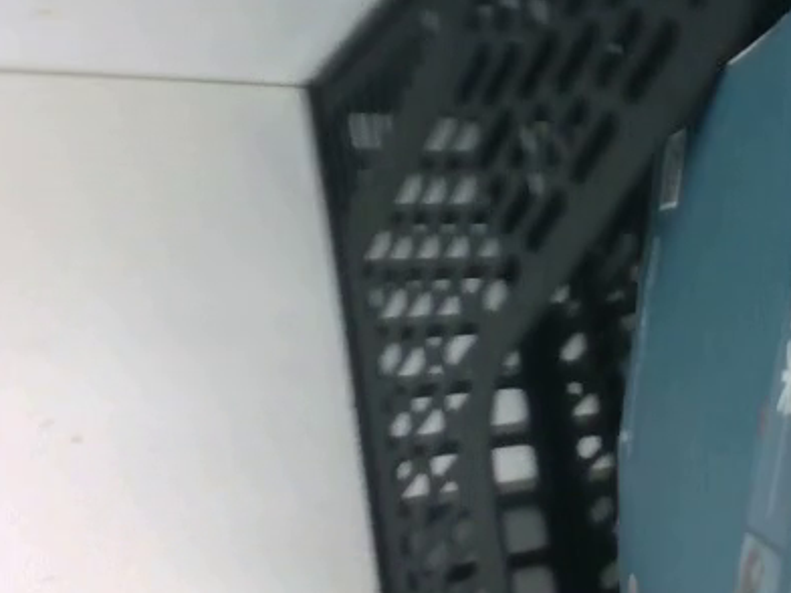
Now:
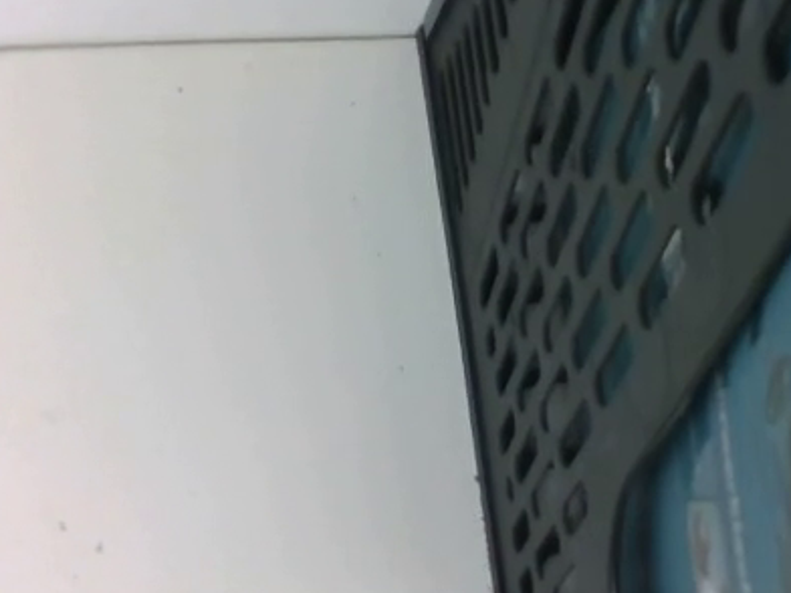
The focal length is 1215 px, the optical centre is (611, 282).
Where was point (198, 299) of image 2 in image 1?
[129, 276]
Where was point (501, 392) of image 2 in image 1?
[381, 334]
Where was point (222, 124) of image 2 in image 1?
[147, 146]
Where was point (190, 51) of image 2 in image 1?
[122, 90]
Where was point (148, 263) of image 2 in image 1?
[90, 247]
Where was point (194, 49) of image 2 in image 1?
[125, 89]
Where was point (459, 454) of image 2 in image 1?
[325, 401]
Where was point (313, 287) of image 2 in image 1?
[216, 272]
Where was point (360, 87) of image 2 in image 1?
[250, 126]
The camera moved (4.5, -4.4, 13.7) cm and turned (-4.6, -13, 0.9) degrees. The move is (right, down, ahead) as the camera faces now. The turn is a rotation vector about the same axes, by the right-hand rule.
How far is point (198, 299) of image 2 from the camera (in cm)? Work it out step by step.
In image 1: (129, 276)
Lens distortion: small
With the camera's turn undone = (129, 276) rotated by (4.6, 13, -0.9) degrees = (425, 186)
Shift in x = 425 - 198 = 227 px
Pixels from centre = 425 - 611 = -186 px
Depth = (focal length * move right - pixels from centre * move ahead) / shift = (1215 * 4.5 - (-186) * 13.7) / 227 = (5467.5 - (-2548.2)) / 227 = 8015.7 / 227 = 35.3 cm
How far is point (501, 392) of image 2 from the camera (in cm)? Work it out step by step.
In image 1: (381, 334)
Lens distortion: small
With the camera's turn undone = (381, 334) rotated by (4.6, 13, -0.9) degrees = (660, 237)
Shift in x = 660 - 501 = 159 px
Pixels from centre = 660 - 611 = 49 px
Depth = (focal length * move right - pixels from centre * move ahead) / shift = (1215 * 4.5 - 49 * 13.7) / 159 = (5467.5 - 671.3) / 159 = 4796.2 / 159 = 30.2 cm
